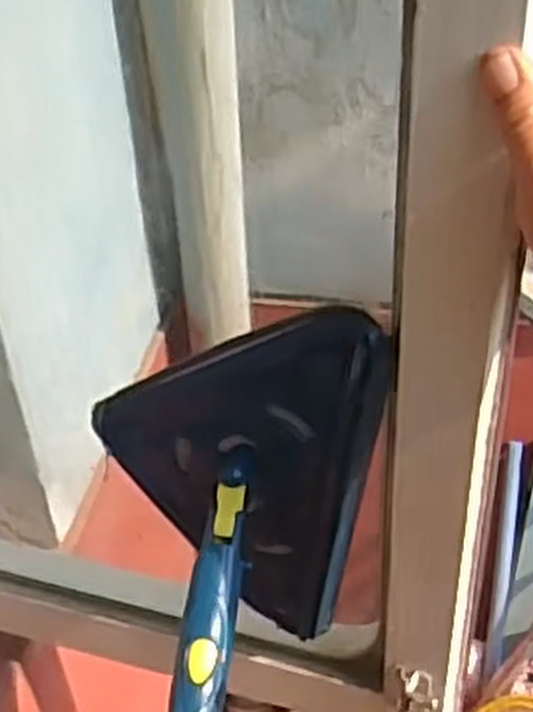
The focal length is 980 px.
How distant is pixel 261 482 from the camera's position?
551 mm

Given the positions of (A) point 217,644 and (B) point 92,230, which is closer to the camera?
(A) point 217,644

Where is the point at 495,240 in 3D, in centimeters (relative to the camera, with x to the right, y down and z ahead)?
(9.4, -4.7, 40.3)

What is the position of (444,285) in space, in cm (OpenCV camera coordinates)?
(7.7, -3.0, 42.6)

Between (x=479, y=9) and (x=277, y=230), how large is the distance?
79.0 centimetres

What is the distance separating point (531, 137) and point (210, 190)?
71.4cm

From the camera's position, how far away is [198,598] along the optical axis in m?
0.484

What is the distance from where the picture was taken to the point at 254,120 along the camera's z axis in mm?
1082

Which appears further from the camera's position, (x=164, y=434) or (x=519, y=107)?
(x=164, y=434)

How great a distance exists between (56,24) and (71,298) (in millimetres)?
216

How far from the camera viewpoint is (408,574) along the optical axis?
542 millimetres

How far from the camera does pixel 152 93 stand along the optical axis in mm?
1078

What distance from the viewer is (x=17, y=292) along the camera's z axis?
0.759 meters

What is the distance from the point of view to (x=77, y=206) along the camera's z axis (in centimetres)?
88.1

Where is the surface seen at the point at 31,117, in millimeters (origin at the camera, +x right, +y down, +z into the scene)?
(-168, -170, 761)

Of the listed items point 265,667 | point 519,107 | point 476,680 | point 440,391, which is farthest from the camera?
point 476,680

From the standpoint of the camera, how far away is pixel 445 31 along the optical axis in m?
0.367

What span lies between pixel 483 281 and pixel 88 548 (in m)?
0.596

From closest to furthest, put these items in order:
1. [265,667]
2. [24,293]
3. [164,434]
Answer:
[164,434] → [265,667] → [24,293]

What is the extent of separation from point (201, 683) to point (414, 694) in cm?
18.8

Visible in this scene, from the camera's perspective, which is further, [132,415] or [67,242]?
[67,242]

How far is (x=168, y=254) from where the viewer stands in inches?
46.22

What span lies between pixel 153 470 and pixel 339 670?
0.191m
